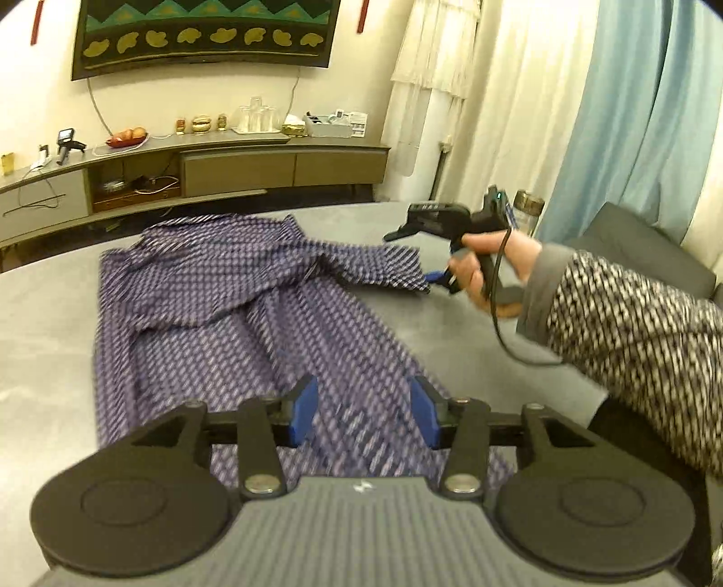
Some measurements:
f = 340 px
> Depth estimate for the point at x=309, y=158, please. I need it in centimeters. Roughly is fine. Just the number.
164
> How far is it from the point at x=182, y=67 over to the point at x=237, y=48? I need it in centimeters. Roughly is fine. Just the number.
31
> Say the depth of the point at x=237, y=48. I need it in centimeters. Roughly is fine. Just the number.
129
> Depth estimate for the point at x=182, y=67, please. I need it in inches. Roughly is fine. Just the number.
49
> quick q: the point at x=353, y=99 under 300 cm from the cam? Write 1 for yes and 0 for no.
1
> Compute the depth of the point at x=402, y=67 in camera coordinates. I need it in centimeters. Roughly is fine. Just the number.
170
